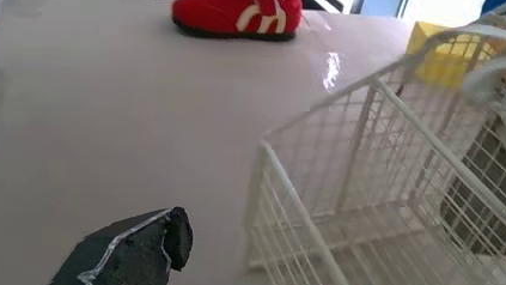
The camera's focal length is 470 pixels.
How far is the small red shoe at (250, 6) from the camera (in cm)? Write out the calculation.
Actual size ≈ 15.7 cm
Endpoints: (174, 3), (300, 9)
Size in pixels = sqrt((300 - 174)^2 + (9 - 3)^2) = 126 px
Distance = focal length * actual size / size in pixels = 470 * 15.7 / 126 = 58.6 cm
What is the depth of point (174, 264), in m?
0.10
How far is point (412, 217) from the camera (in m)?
0.40
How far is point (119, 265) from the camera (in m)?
0.07
